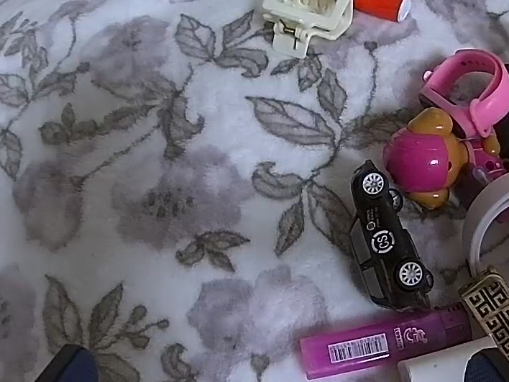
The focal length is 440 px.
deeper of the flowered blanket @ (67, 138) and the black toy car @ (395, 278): The flowered blanket.
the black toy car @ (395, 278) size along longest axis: 67 mm.
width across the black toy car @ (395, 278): 26 mm.
